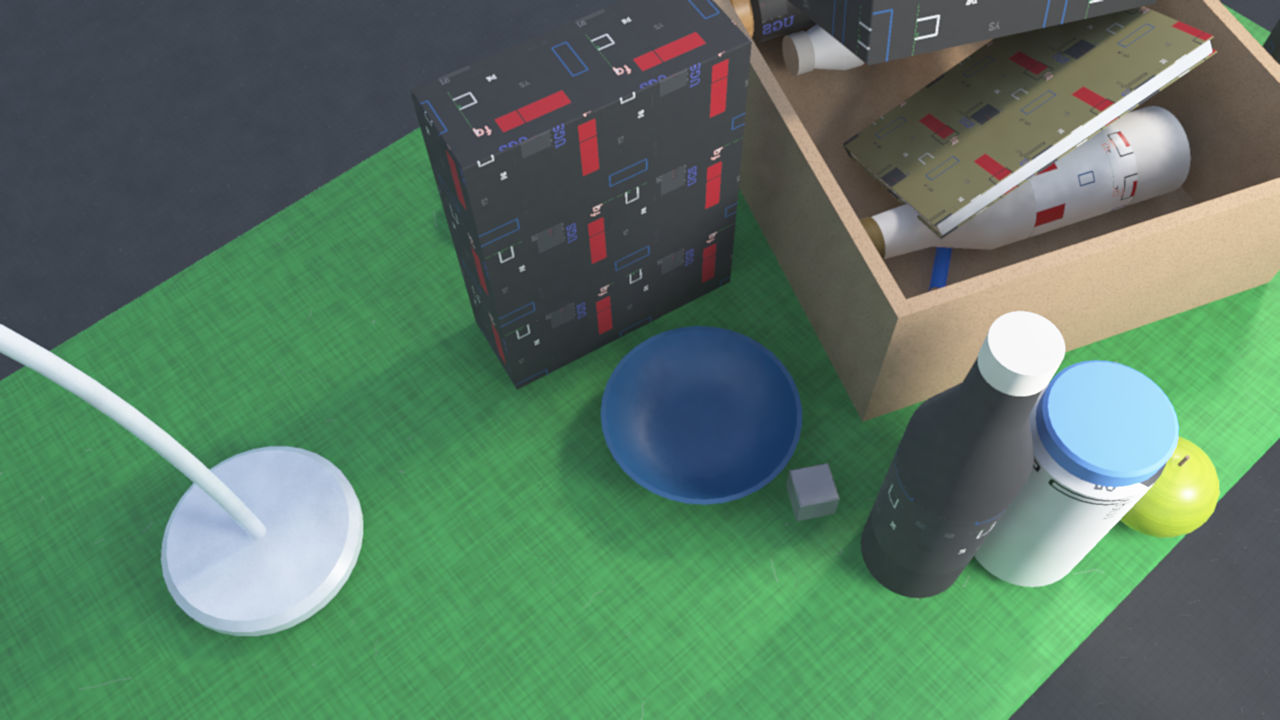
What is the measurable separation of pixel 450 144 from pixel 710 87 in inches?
5.47

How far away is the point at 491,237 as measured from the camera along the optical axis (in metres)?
0.552

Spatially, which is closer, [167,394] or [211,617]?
[211,617]

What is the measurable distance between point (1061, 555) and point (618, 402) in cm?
26.6

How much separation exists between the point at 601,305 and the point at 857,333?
156 millimetres

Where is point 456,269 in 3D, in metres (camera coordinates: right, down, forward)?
(-0.126, -0.062, 0.736)

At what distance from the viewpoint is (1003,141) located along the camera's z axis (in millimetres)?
672

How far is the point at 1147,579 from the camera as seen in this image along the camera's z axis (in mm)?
1249

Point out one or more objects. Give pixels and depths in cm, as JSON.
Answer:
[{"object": "box", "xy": [591, 175], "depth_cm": 55.6}, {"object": "jar", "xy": [1081, 470], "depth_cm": 49.0}]

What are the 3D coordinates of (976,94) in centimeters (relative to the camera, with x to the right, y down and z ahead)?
(22.6, -17.8, 71.7)

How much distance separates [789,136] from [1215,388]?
31.6 centimetres

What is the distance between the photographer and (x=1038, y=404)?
0.514m

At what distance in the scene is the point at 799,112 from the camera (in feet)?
2.619

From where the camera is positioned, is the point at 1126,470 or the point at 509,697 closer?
the point at 1126,470

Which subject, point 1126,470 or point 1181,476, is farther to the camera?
point 1181,476

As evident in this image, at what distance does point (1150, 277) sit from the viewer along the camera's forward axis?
0.639m

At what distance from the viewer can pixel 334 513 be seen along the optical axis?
0.626 meters

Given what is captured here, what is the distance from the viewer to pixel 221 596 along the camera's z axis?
23.69 inches
